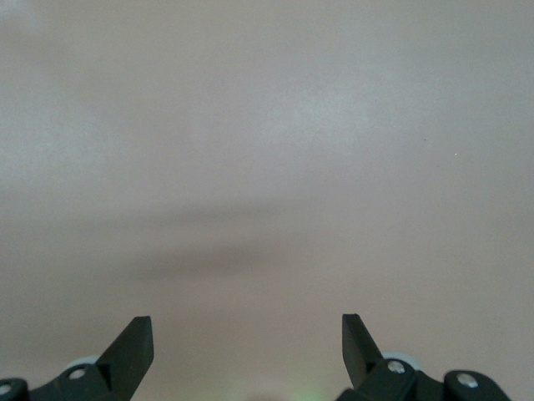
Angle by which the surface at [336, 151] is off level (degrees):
0
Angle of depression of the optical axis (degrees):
81
